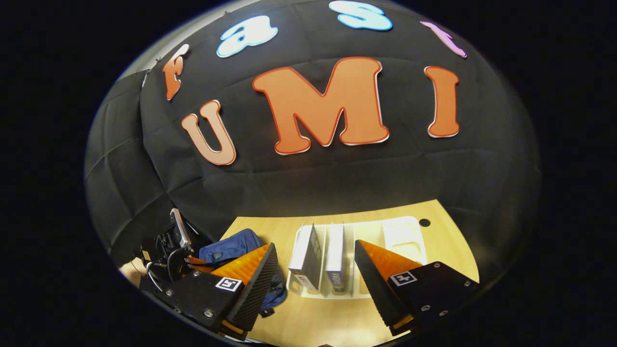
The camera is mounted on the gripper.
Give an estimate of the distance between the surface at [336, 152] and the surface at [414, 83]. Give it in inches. 16.8 inches.
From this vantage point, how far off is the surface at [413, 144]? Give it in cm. 48.1 centimetres.
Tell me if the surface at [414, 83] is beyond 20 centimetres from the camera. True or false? True.
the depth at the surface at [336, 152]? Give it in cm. 50.9 centimetres.
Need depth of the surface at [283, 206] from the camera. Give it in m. 0.663 metres.
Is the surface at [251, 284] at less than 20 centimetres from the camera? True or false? True.
